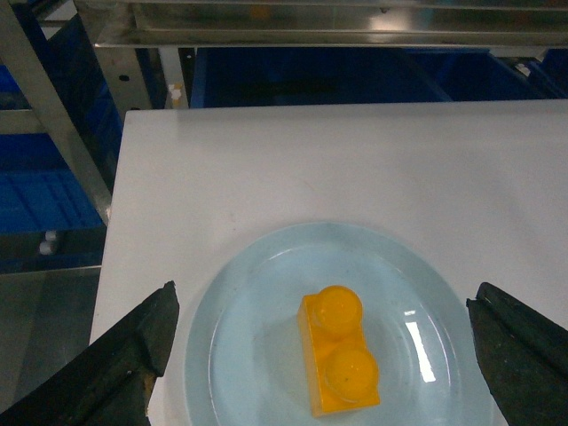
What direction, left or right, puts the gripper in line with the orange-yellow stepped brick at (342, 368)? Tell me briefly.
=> That's right.
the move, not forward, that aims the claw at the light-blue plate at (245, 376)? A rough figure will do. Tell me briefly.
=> Translate 4cm to the left and 12cm down.
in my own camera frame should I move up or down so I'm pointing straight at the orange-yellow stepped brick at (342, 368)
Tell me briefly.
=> Down, in the camera frame.
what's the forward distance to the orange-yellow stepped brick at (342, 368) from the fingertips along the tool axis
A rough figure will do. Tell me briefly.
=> Still 4cm.
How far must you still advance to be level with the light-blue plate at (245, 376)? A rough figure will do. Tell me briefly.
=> 6cm in the pointing direction.
